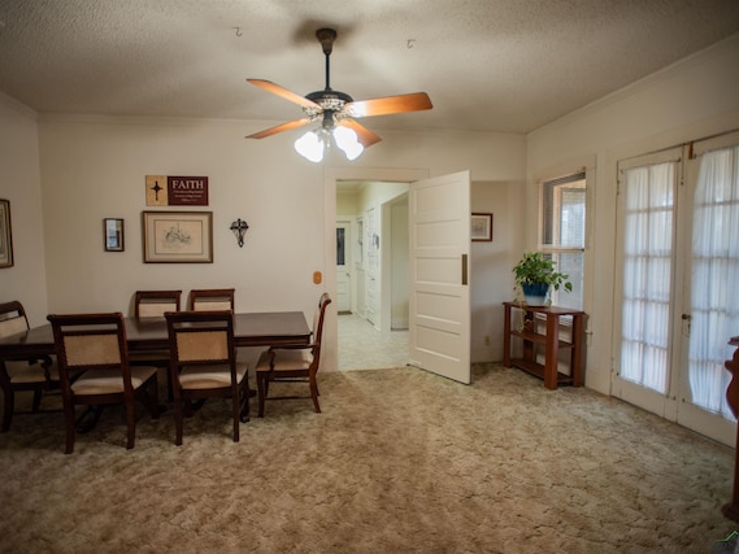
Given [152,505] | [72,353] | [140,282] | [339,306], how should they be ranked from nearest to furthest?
1. [152,505]
2. [72,353]
3. [140,282]
4. [339,306]

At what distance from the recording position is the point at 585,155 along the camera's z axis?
378 centimetres

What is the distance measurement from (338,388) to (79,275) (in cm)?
274

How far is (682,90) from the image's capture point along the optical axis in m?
2.90

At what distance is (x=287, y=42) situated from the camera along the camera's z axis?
2.50 meters

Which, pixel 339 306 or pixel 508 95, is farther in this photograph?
pixel 339 306

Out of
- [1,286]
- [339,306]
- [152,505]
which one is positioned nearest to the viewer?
[152,505]

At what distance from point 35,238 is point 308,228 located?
253 cm

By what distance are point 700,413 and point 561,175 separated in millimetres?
2352

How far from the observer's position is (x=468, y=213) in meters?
3.73

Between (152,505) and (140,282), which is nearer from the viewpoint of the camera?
(152,505)

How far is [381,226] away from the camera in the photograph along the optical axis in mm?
6200

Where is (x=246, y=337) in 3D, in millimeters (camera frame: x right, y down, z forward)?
(-889, 438, 2842)

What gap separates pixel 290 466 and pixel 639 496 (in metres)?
1.94

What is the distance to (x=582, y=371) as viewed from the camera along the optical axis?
12.7ft

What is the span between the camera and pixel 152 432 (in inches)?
112

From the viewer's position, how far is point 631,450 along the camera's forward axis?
2.64 metres

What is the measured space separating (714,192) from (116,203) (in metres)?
4.86

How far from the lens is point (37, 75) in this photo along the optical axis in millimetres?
2885

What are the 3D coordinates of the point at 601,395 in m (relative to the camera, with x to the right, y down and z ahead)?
(2.06, 1.05, 3.61)

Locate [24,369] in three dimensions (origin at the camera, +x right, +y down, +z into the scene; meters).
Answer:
(-2.58, 0.69, 2.89)

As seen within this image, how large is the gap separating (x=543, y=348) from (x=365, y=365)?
1.98 m

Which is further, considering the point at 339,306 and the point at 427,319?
the point at 339,306
